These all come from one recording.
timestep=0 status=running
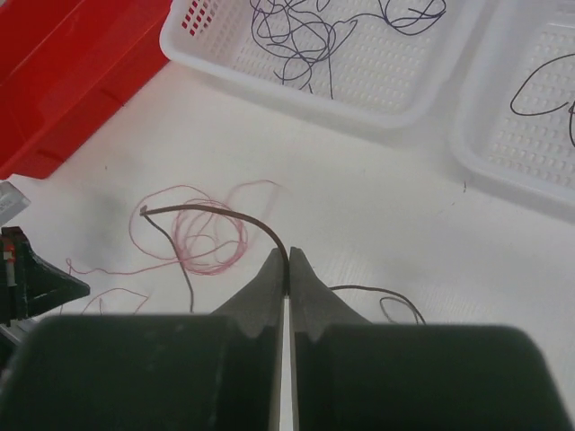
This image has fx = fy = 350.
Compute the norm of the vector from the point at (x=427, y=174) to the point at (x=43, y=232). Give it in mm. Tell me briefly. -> approx 612 millimeters
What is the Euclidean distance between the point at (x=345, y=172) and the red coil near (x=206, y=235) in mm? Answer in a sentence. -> They're about 214 millimeters apart.
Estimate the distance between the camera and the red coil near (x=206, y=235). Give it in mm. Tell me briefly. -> 499 millimeters.
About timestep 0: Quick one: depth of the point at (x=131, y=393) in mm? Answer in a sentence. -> The depth is 29 millimeters.
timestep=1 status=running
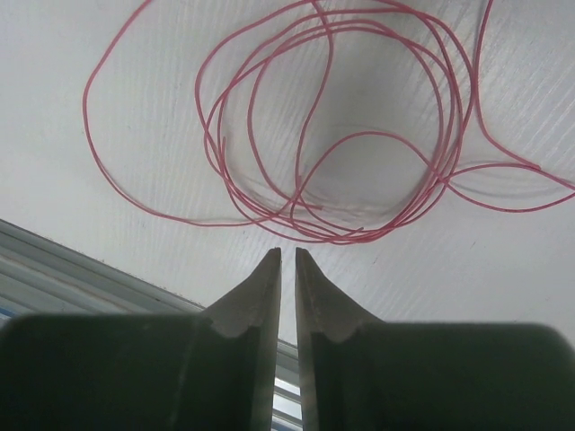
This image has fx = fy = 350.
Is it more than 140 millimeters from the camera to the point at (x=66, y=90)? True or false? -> True.
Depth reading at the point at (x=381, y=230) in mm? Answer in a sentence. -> That's 184 millimeters.
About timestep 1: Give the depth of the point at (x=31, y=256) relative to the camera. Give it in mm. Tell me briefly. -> About 246 millimeters from the camera.
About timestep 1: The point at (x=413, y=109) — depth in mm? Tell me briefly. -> Close to 152 millimeters.
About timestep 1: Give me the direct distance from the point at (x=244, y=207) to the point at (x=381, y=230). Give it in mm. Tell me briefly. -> 75 millimeters
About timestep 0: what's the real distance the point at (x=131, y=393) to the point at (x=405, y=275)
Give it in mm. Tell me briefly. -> Approximately 424 millimeters.
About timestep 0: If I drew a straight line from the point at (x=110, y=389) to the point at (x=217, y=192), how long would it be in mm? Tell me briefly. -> Estimated: 490 millimeters.
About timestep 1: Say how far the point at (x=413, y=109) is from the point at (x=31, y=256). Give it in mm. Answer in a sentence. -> The distance is about 269 millimeters.
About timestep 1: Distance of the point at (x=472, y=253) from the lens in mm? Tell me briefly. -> Roughly 183 millimeters.
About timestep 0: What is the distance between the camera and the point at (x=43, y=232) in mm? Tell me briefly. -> About 579 millimeters.
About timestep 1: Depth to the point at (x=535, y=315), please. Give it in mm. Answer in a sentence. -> The point at (x=535, y=315) sits about 196 millimeters away.
